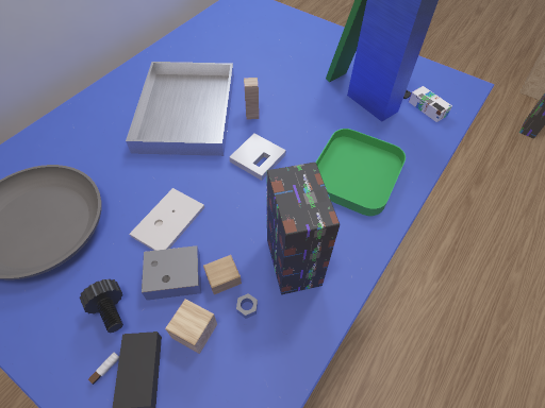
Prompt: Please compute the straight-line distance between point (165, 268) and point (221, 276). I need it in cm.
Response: around 7.7 cm

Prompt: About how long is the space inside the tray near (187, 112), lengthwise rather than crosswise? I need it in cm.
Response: around 20.6 cm

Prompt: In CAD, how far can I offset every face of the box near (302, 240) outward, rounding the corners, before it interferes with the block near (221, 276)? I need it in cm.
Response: around 4.9 cm

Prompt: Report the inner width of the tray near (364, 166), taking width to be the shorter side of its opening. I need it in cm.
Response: around 12.5 cm

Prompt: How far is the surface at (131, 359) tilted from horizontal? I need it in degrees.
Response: around 0 deg

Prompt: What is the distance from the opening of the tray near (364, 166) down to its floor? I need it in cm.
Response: around 1.9 cm

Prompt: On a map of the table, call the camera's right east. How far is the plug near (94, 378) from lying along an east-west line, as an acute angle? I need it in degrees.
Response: around 53 deg

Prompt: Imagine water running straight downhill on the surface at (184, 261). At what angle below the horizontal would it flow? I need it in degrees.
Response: around 0 deg

